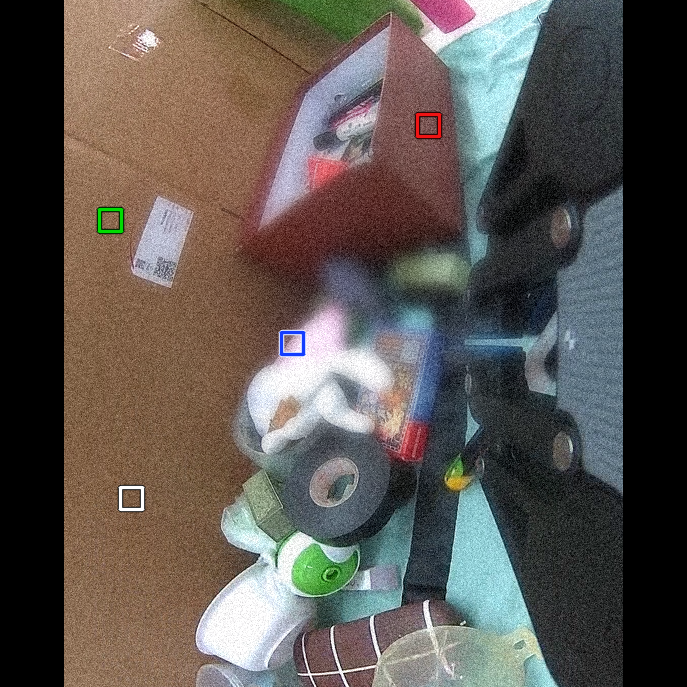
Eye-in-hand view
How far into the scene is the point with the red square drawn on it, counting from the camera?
About 27.6cm
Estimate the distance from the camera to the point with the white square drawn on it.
About 24.0cm
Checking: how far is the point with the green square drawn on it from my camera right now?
About 25.9cm
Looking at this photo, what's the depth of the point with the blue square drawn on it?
About 33.0cm
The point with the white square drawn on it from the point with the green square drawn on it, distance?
About 22.4cm
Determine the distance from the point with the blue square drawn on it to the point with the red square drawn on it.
About 22.5cm
